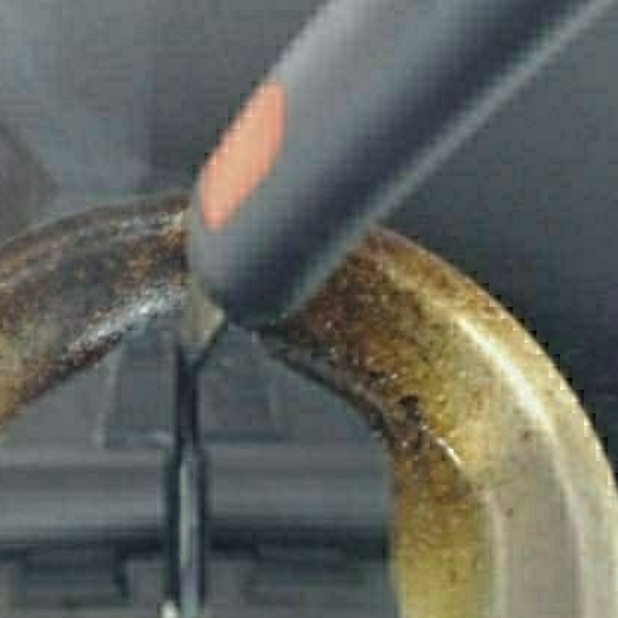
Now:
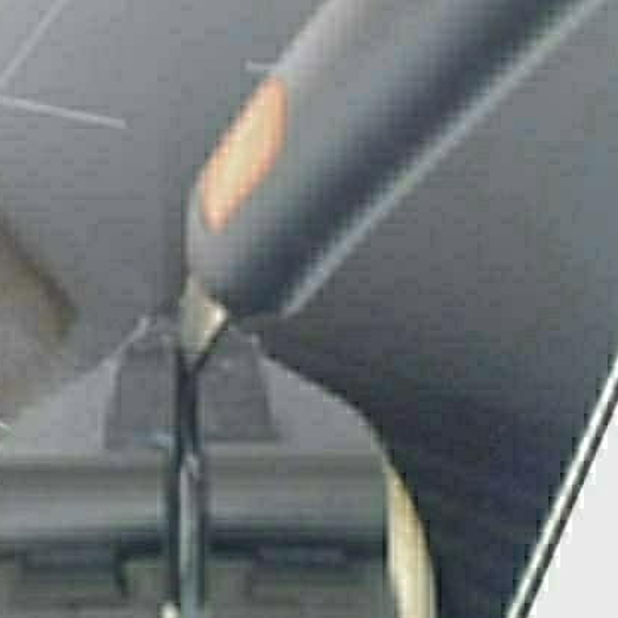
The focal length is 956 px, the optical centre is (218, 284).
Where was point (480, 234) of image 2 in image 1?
[605, 34]
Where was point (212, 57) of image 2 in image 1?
out of view
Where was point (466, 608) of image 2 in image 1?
hidden
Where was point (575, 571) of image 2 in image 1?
out of view
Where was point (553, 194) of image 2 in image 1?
out of view
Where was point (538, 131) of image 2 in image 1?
out of view
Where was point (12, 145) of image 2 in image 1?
out of view
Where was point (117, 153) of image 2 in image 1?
out of view
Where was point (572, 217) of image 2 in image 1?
out of view
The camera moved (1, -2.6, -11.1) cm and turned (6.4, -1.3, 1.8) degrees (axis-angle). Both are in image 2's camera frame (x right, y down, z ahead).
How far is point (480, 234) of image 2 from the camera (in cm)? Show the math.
In image 1: (605, 34)
Lens distortion: small
With the camera's turn undone = (605, 34) rotated by (-6.4, 1.3, -1.8) degrees = (615, 131)
Shift in x = 615 - 480 = 135 px
Pixels from centre = 615 - 218 = 397 px
Depth = (focal length · move right - pixels from centre · move ahead) / shift = (956 · 1 - 397 · (-11.1)) / 135 = (956 - (-4406.7)) / 135 = 5362.7 / 135 = 39.7 cm
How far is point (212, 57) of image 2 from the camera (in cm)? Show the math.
In image 1: out of view, so can't triangulate
Depth by eye ≈ 51.4 cm
